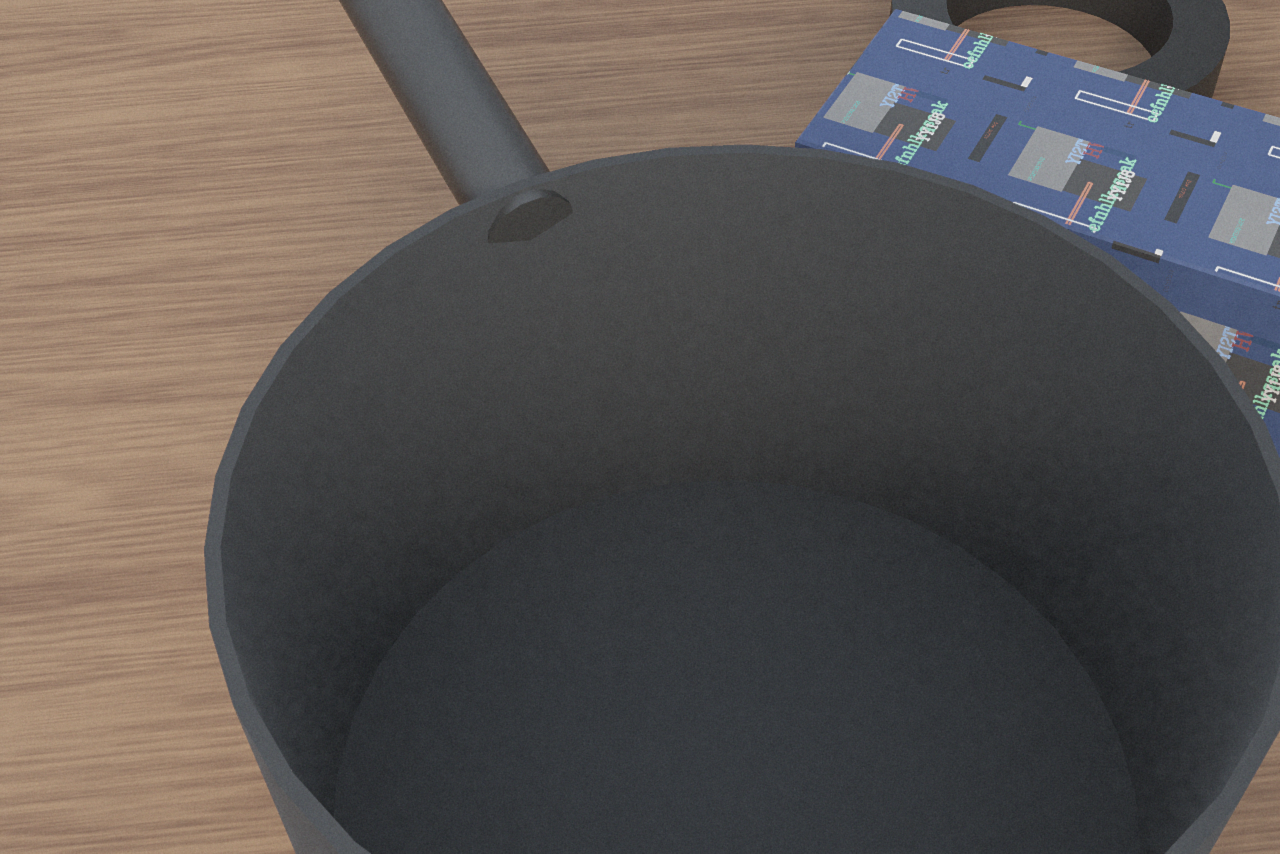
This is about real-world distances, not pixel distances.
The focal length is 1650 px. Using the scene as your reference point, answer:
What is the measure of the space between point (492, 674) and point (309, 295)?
0.511 feet

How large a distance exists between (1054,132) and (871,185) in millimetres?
100

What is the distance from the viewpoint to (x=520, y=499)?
433 millimetres

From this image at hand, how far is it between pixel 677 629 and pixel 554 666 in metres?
0.033

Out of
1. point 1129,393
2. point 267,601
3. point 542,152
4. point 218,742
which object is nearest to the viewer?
point 267,601

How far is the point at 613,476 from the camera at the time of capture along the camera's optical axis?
0.444 m

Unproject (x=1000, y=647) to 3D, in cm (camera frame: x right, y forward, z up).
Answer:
(9.0, 41.4, -5.5)

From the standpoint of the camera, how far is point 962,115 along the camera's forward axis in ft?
1.484

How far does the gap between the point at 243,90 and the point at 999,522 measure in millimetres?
315

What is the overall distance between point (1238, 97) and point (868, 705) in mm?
287

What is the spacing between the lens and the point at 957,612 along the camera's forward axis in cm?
42.2

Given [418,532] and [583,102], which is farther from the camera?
[583,102]

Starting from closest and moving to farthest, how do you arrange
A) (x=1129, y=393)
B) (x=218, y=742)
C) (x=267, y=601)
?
1. (x=267, y=601)
2. (x=1129, y=393)
3. (x=218, y=742)

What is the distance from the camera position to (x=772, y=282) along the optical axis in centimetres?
39.8

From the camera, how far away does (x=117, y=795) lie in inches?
15.55

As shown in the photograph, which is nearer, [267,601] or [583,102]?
[267,601]

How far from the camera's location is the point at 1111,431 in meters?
0.366

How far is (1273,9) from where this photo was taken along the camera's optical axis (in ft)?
1.975

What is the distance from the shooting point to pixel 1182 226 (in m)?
0.421

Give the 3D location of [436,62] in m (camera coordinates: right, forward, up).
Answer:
(-0.047, 0.384, 0.085)

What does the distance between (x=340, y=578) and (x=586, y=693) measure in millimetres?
70

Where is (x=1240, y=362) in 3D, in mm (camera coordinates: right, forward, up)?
(154, 424, 17)
